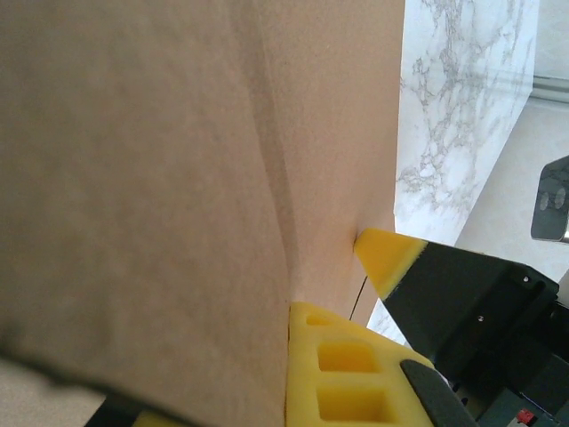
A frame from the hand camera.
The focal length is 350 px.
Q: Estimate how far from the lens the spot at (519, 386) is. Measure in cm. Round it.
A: approx. 12 cm
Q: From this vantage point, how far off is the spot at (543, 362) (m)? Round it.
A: approx. 0.12 m
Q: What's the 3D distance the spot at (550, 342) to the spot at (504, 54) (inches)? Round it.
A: approx. 14 in
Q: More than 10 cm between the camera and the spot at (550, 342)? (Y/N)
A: Y
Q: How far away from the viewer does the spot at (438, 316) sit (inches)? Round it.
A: approx. 6 in
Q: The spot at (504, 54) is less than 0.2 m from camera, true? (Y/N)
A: N
